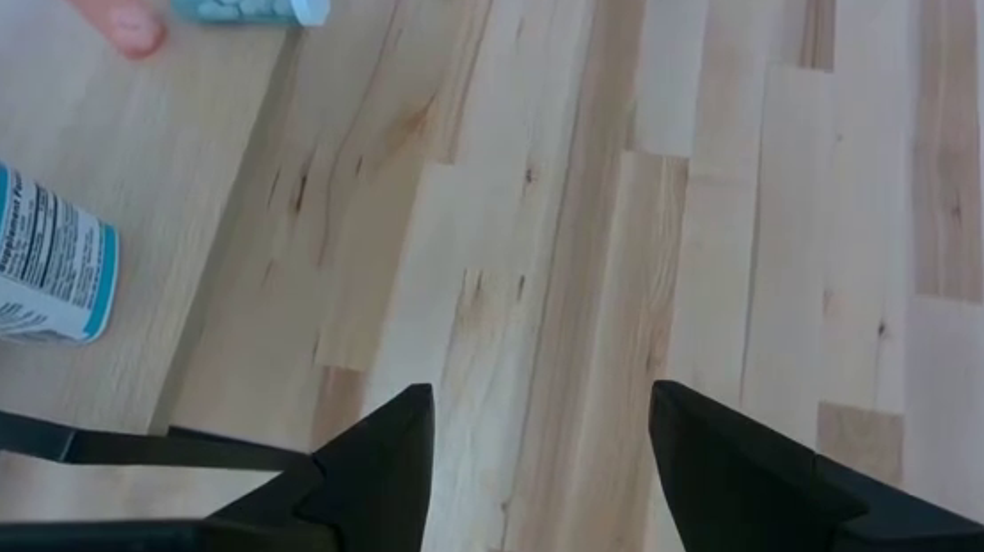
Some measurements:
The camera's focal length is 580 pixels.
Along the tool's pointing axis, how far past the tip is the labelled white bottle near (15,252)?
7.5 centimeters
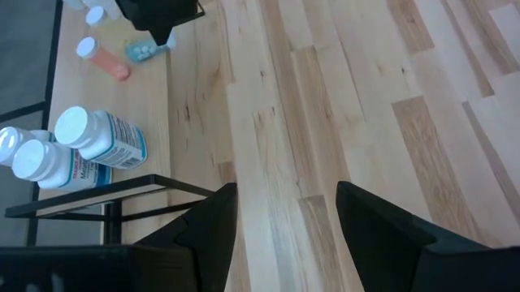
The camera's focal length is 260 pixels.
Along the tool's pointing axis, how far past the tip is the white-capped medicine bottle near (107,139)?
15.3 centimeters
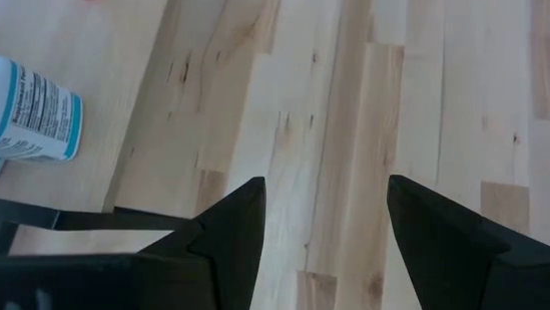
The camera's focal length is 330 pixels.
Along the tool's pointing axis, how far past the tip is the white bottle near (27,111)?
7.6 centimeters
